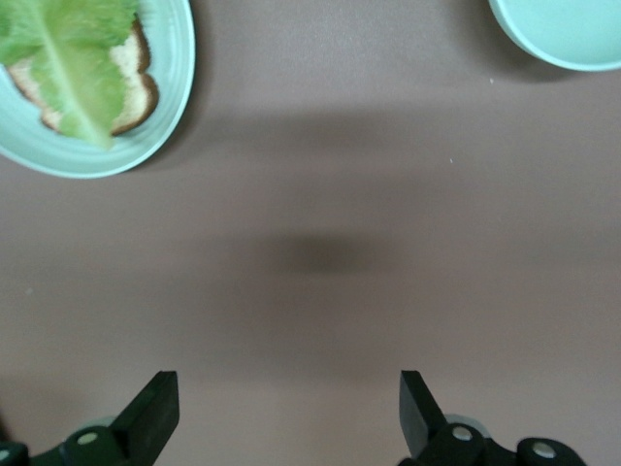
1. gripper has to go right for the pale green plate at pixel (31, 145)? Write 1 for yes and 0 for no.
0
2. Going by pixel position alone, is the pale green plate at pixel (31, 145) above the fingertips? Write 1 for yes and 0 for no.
1.
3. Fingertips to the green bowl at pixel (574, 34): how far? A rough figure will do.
About 27 centimetres straight-line.
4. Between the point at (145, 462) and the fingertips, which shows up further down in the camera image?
In the camera image, the point at (145, 462) appears further down.
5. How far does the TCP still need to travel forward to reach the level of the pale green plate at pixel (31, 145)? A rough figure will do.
14 centimetres in the pointing direction.
